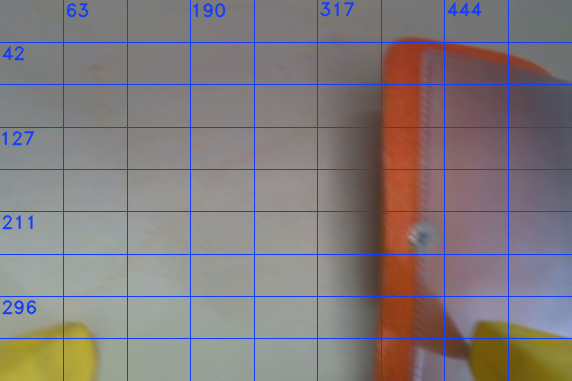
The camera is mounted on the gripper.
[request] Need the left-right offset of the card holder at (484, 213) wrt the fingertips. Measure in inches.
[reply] right by 2.1
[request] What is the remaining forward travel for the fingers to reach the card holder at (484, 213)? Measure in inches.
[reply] 0.7
